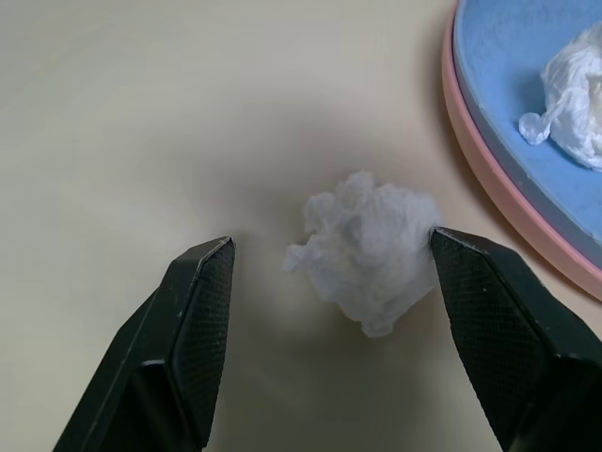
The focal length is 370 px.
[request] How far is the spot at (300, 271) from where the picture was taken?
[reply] About 112 millimeters from the camera.
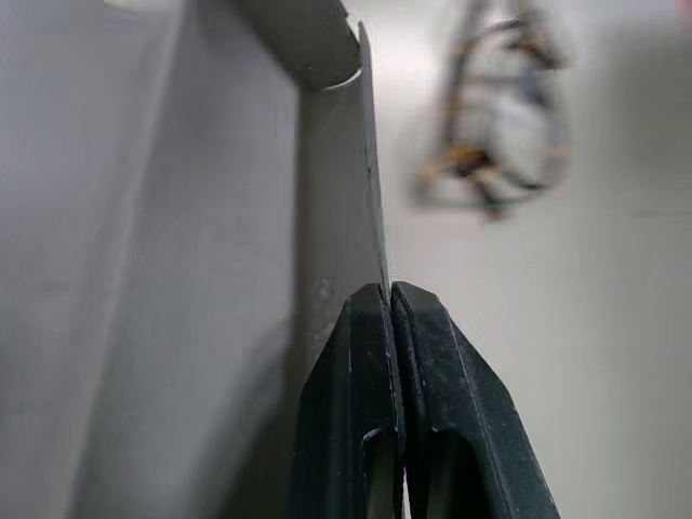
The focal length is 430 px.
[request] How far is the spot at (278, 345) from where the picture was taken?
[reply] About 106 millimeters from the camera.
